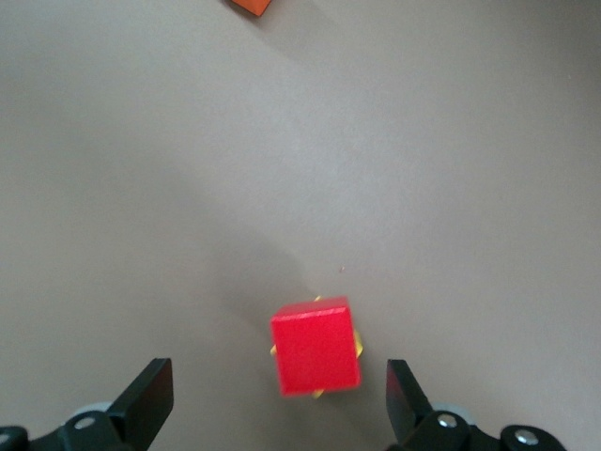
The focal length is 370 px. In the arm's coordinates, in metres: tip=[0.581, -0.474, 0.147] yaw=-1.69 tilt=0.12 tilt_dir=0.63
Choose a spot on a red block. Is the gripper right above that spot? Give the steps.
Red block: pixel (315, 346)
Where the gripper would land: (294, 331)
Gap right in the picture ≈ 0.012 m
Gap up in the picture ≈ -0.010 m
Picture right, in the arm's axes = (cos(yaw), sin(yaw)) = (cos(-1.69), sin(-1.69)) = (-0.119, -0.993)
Picture up, in the arm's axes = (-sin(yaw), cos(yaw)) = (0.993, -0.119)
Move = gap right · picture right + gap up · picture up = 0.012 · (-0.119, -0.993) + (-0.010) · (0.993, -0.119) = (-0.011, -0.011) m
Goal = tip + move = (0.581, -0.474) + (-0.011, -0.011) = (0.570, -0.485) m
Distance to move = √((-0.011)² + (-0.011)²) = 0.016 m
Lined up (within 0.02 m)? 0.016 < 0.02, so yes
